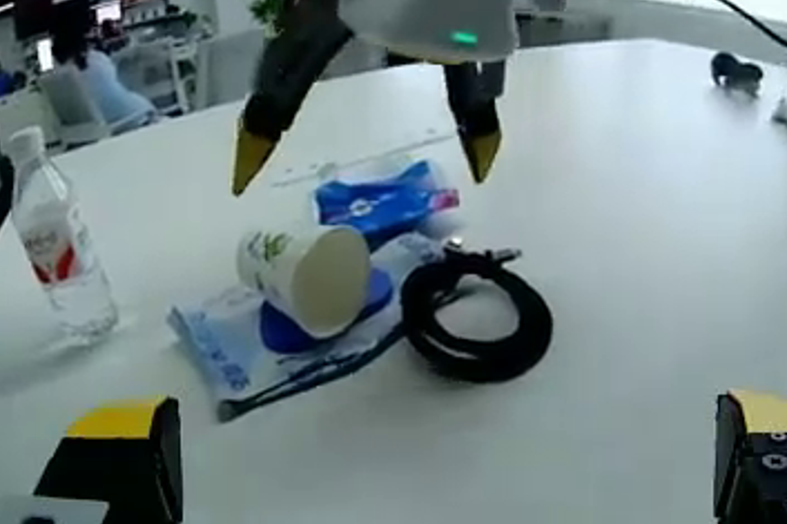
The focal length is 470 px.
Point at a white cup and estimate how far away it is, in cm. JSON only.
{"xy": [306, 268], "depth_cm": 28.7}
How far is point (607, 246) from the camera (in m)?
0.408
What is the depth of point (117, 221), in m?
0.508
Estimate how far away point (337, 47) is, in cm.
22.3
